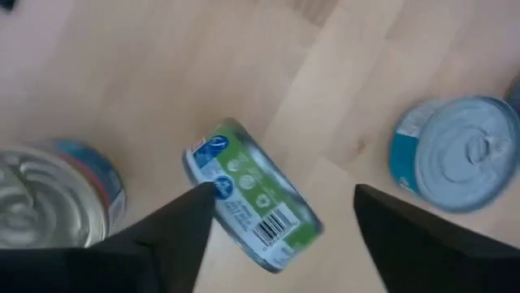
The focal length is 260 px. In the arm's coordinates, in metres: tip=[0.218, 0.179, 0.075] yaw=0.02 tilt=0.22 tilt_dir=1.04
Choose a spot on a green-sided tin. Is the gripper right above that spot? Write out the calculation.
Green-sided tin: pixel (247, 191)
Where the gripper would land: (286, 193)
Gap right in the image ~ -0.017 m
Gap up in the image ~ 0.002 m
Image right, in the arm's axes = (cos(yaw), sin(yaw)) = (cos(0.02), sin(0.02)) = (1.000, 0.020)
Image up, in the arm's axes = (-sin(yaw), cos(yaw)) = (-0.020, 1.000)
Move = gap right * image right + gap up * image up = -0.017 * (1.000, 0.020) + 0.002 * (-0.020, 1.000) = (-0.017, 0.002) m
New position = tip + move = (0.218, 0.179) + (-0.017, 0.002) = (0.201, 0.181) m
Distance to move = sqrt((-0.017)**2 + 0.002**2) = 0.017 m
Lined up (within 0.02 m)? 0.017 < 0.02, so yes
